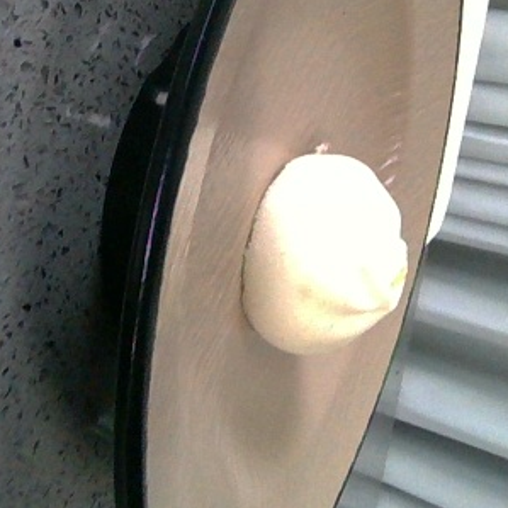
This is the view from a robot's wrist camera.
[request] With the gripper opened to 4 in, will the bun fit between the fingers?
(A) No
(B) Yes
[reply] B
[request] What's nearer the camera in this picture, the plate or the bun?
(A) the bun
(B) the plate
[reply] A
